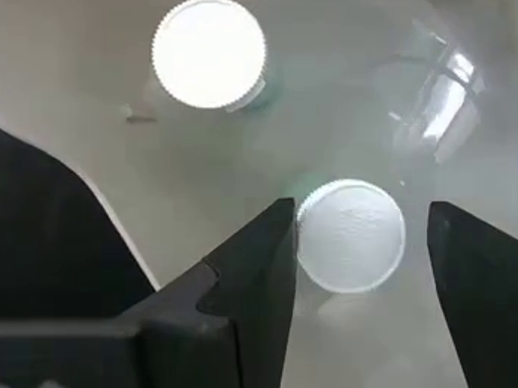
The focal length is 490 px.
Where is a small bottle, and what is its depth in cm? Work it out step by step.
Pixel: (351, 235)
Endpoints: (351, 179), (351, 293)
Apparent size = 293 - 179 = 114 px
Physical size ≈ 2.3 cm
Distance from the camera = focal length · physical size / apparent size = 490 · 2.3 / 114 = 9.9 cm
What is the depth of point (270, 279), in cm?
7.5
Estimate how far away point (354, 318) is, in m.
0.176
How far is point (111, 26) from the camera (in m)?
0.136
